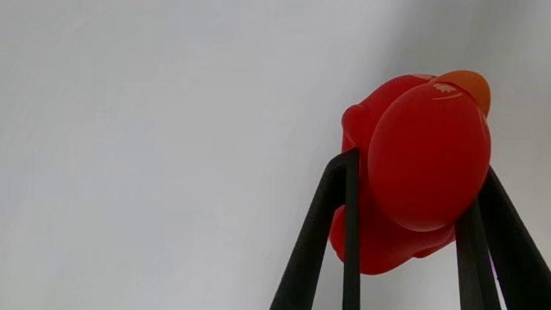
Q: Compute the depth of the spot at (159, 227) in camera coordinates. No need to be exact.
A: roughly 13 in
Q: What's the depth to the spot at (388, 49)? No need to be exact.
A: roughly 13 in
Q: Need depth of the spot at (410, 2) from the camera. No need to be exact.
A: roughly 13 in
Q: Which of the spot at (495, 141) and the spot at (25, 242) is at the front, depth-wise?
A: the spot at (495, 141)
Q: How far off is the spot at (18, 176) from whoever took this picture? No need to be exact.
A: roughly 15 in
